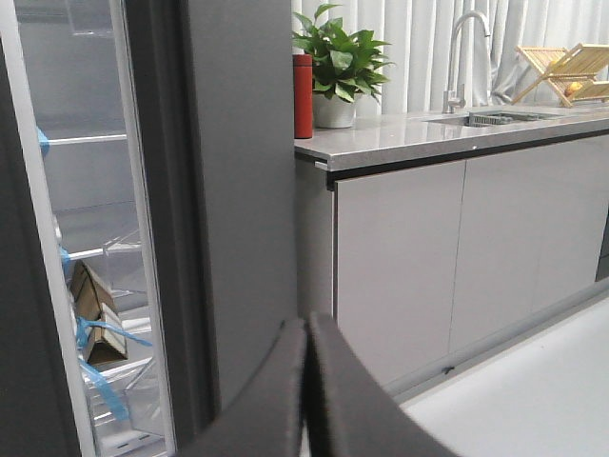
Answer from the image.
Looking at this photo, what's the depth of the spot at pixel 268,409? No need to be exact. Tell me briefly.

The depth is 7 cm.

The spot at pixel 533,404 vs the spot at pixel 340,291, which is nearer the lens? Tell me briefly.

The spot at pixel 340,291 is closer to the camera.

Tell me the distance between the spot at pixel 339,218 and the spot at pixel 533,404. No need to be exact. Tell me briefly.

My estimate is 99 cm.

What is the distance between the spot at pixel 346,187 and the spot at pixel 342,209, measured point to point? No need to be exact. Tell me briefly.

roughly 6 cm

